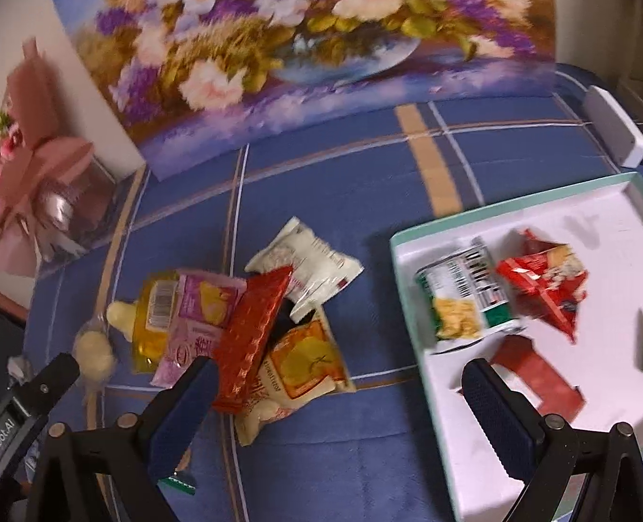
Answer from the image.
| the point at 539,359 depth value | 14 centimeters. |
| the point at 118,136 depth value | 38 centimeters. |
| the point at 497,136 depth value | 25 centimeters. |
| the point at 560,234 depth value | 19 centimeters. |
